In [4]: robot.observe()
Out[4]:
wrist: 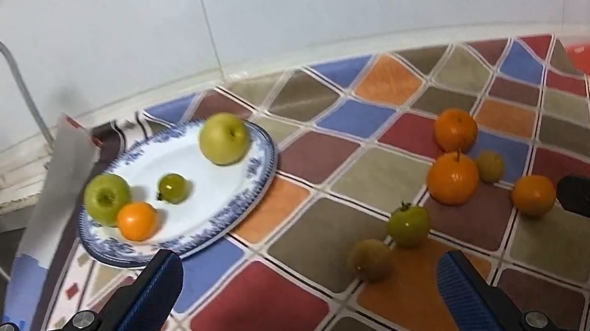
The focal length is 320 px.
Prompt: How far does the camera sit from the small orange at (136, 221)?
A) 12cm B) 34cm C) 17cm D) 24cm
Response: D

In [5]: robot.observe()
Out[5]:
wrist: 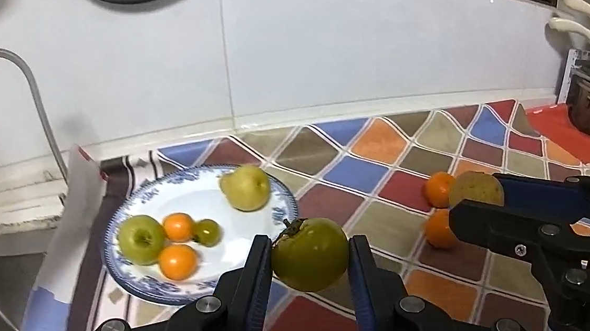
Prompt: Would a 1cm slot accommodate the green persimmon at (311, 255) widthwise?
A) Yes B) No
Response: B

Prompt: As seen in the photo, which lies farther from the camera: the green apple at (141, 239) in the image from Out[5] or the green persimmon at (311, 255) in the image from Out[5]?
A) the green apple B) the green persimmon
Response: A

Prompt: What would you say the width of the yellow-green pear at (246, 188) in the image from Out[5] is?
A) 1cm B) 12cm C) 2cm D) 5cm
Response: D

